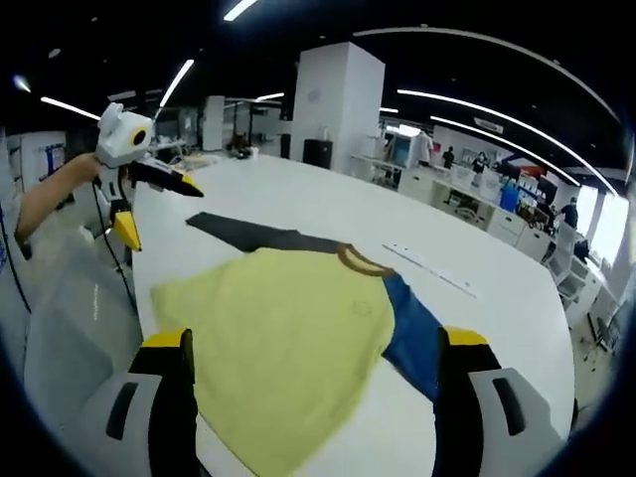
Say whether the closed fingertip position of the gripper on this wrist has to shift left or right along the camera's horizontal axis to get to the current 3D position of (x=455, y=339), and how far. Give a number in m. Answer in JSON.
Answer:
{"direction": "right", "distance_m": 0.056}

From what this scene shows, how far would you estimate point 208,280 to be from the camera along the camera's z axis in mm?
355

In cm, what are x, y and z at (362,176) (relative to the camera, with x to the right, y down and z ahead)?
(80.8, -106.6, 337.0)

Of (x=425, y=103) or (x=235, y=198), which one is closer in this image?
(x=235, y=198)

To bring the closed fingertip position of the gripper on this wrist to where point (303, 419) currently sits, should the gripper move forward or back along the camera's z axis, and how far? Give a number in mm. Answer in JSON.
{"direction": "forward", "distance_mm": 44}

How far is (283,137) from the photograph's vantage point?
3.588 meters

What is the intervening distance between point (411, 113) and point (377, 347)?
276.79 inches

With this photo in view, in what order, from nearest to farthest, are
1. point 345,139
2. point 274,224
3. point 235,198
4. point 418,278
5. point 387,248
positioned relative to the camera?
point 418,278 < point 387,248 < point 274,224 < point 235,198 < point 345,139

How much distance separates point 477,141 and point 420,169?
4.387 metres

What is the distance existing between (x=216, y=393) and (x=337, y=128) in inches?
120.88

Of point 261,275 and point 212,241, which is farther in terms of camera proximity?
point 212,241

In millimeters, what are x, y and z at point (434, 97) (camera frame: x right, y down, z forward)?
(2915, -3431, 3595)

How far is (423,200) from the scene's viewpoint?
7.045 ft

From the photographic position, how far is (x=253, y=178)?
101.5 cm

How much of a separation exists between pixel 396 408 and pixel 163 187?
457 mm

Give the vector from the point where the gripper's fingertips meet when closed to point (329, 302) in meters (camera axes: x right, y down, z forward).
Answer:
(0.015, 0.053, 0.221)

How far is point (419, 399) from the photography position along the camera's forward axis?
193 mm

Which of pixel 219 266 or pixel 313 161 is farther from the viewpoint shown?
pixel 313 161

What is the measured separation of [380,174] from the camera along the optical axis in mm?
3844

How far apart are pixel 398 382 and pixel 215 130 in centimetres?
731.4

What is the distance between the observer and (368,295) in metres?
0.372

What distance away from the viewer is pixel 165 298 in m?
0.296

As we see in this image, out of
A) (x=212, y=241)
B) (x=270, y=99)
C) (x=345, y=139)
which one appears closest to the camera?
(x=212, y=241)

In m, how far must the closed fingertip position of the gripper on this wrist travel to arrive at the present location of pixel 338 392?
0.155

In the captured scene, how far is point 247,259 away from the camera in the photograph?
0.420m

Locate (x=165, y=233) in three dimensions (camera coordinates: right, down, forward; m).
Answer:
(-0.418, -0.019, 0.485)

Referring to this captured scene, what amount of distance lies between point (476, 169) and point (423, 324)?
19.773ft
